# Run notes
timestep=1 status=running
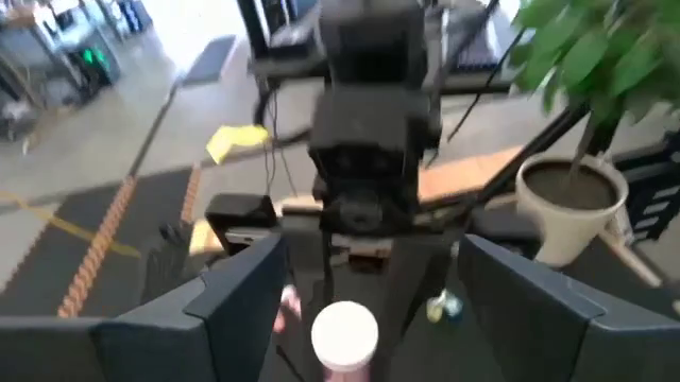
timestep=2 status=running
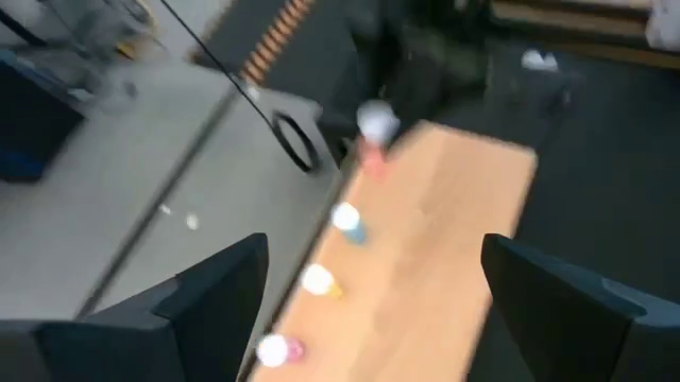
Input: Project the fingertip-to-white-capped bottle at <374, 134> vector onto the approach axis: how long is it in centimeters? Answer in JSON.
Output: {"estimate_cm": 15.3}
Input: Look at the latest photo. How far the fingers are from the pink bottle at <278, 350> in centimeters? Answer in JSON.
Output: {"estimate_cm": 25.1}
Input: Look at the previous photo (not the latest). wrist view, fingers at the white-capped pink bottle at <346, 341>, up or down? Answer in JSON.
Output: {"estimate": "down"}
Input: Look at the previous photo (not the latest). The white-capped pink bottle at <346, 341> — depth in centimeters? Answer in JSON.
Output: {"estimate_cm": 12.9}
